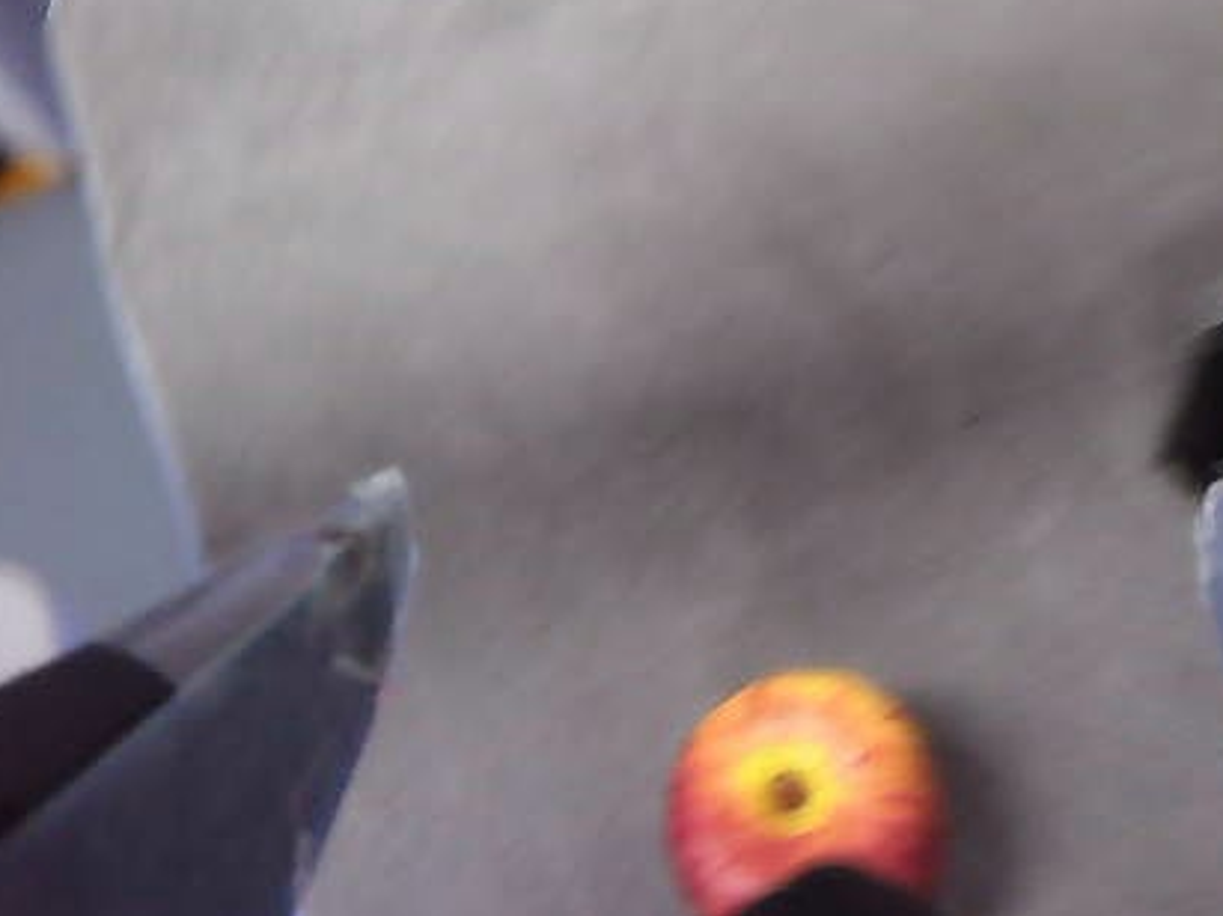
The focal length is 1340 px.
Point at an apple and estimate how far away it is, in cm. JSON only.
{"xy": [804, 771], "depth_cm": 32.4}
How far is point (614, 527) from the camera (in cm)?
43.2
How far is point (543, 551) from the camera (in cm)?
42.9
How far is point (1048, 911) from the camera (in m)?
0.36
